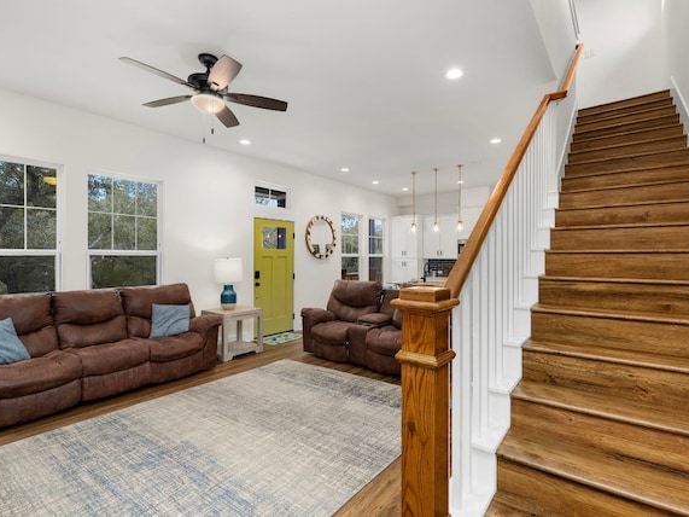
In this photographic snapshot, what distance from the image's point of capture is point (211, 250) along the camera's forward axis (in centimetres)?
506

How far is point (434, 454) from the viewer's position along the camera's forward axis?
100 centimetres

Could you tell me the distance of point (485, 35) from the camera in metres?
2.47

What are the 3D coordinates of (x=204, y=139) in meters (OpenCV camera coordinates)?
(-1.71, -1.46, 4.55)

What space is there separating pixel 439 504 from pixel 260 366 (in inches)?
137

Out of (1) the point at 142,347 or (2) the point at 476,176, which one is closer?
(1) the point at 142,347

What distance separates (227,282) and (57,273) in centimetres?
174

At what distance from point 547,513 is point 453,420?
507 mm

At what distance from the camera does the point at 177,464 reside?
226 cm

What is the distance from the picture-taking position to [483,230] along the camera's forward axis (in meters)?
1.29

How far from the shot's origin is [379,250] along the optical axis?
27.7 feet

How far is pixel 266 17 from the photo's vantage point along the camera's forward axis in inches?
91.3

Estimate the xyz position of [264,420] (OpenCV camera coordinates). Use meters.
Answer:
(-0.61, 1.25, 2.84)

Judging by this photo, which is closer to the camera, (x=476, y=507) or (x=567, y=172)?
(x=476, y=507)

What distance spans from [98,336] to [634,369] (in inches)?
166

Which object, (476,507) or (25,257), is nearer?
(476,507)

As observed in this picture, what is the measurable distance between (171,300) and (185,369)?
0.85 m

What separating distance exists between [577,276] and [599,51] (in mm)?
4934

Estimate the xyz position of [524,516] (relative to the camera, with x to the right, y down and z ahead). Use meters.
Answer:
(0.63, 0.91, 1.28)

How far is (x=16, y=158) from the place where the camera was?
11.7 ft

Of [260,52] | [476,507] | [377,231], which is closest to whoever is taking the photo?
[476,507]

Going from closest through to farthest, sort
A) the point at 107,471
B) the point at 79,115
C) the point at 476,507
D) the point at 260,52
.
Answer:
the point at 476,507 → the point at 107,471 → the point at 260,52 → the point at 79,115

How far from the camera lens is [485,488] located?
4.56ft
